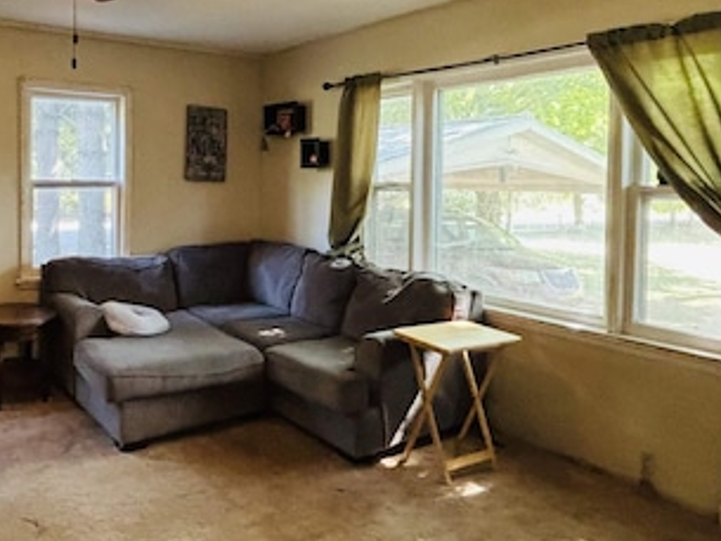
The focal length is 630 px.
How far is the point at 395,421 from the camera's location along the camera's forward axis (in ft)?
11.1

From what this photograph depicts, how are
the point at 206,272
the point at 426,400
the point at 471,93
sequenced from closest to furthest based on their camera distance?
the point at 426,400 < the point at 471,93 < the point at 206,272

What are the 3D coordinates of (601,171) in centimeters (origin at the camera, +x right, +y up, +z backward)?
(113, 51, -330)

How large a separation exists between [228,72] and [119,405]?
116 inches

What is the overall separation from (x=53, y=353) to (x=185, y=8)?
2.41 m

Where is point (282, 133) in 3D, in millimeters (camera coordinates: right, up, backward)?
(-641, 1100, -4871)

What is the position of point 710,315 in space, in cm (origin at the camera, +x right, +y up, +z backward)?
(144, -16, -306)

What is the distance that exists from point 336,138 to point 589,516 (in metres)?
2.65

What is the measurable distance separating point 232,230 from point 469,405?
7.89ft

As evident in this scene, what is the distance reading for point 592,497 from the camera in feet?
10.4

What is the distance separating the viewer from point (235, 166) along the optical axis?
5.09m

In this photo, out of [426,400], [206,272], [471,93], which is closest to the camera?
[426,400]

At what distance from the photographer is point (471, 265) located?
3965mm

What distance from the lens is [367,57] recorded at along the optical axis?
423 cm

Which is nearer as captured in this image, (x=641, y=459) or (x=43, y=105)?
(x=641, y=459)

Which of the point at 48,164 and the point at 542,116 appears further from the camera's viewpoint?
the point at 48,164

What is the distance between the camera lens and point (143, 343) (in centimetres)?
340

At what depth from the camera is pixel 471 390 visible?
11.6ft

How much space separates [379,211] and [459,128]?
0.82m

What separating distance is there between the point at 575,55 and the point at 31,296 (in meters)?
3.67

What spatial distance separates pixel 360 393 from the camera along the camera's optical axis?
316 cm

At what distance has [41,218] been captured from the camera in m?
4.17
